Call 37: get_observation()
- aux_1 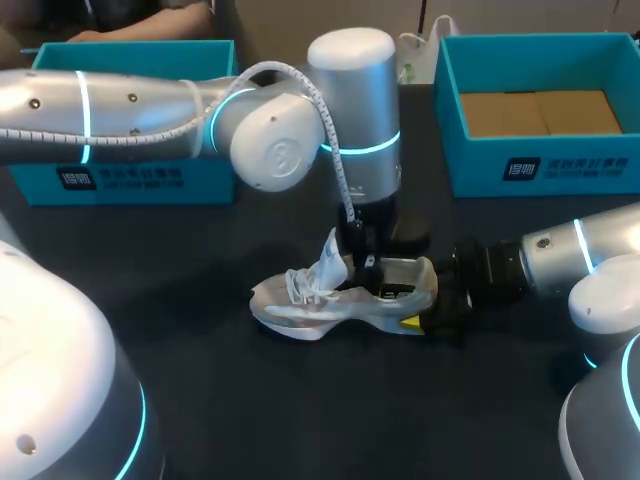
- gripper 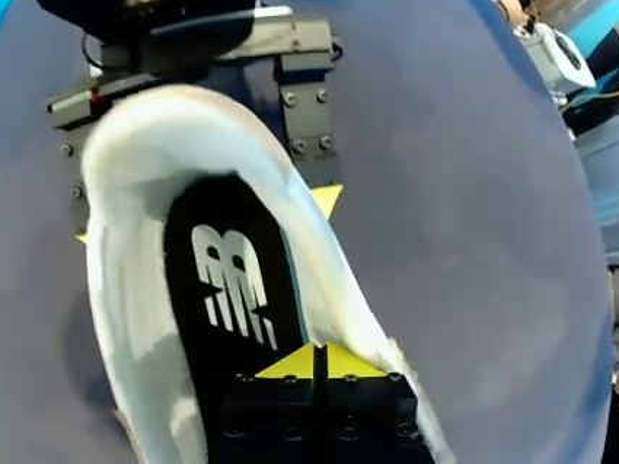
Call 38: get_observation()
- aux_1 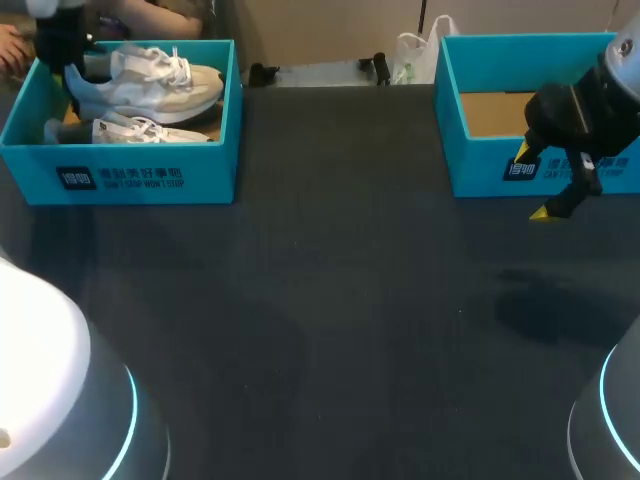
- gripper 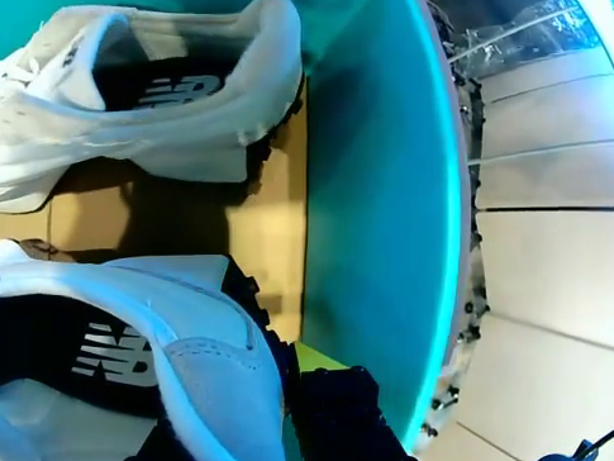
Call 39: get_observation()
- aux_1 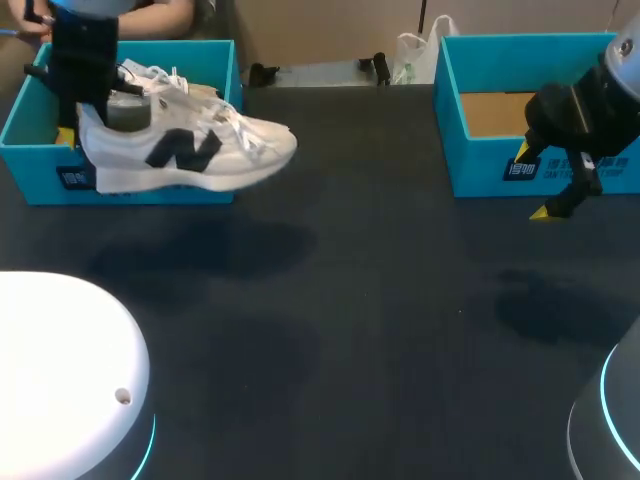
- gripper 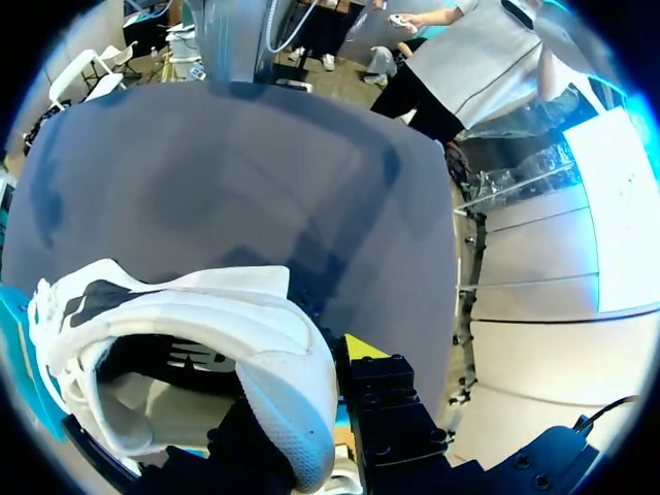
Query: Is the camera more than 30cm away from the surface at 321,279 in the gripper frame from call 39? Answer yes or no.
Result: Yes.
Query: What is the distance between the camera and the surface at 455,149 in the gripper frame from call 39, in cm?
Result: The surface at 455,149 in the gripper frame from call 39 is at a depth of 165.2cm.
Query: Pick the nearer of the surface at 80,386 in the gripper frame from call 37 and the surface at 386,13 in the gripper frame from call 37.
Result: Of the surface at 80,386 in the gripper frame from call 37 and the surface at 386,13 in the gripper frame from call 37, the lower depth value goes to the surface at 80,386 in the gripper frame from call 37.
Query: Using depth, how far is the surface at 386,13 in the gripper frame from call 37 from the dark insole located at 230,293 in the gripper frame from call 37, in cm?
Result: The surface at 386,13 in the gripper frame from call 37 and the dark insole located at 230,293 in the gripper frame from call 37 are 27.2cm apart.
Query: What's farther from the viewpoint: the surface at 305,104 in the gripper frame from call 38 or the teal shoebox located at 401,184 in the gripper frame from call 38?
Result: From the camera's viewpoint, the farther of the surface at 305,104 in the gripper frame from call 38 and the teal shoebox located at 401,184 in the gripper frame from call 38 is the surface at 305,104 in the gripper frame from call 38.
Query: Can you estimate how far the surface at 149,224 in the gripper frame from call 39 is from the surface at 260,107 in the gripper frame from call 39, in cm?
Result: A string stretched from the surface at 260,107 in the gripper frame from call 39 to the surface at 149,224 in the gripper frame from call 39 would measure 34.2cm.
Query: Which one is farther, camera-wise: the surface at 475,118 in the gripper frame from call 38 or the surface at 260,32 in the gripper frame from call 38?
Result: Between the surface at 475,118 in the gripper frame from call 38 and the surface at 260,32 in the gripper frame from call 38, the one lying at greater depth is the surface at 475,118 in the gripper frame from call 38.
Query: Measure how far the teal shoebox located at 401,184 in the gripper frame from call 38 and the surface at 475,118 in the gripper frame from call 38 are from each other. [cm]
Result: The direct distance between the teal shoebox located at 401,184 in the gripper frame from call 38 and the surface at 475,118 in the gripper frame from call 38 works out to 198.0cm.
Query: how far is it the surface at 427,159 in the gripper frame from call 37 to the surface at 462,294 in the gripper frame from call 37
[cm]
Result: The distance of the surface at 427,159 in the gripper frame from call 37 from the surface at 462,294 in the gripper frame from call 37 is about 10.0cm.
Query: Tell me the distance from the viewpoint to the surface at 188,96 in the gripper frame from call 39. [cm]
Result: In camera coordinates, the surface at 188,96 in the gripper frame from call 39 has a depth of 34.3cm.
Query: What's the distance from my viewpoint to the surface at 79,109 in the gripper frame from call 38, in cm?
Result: The distance from the camera to the surface at 79,109 in the gripper frame from call 38 is 6.8cm.
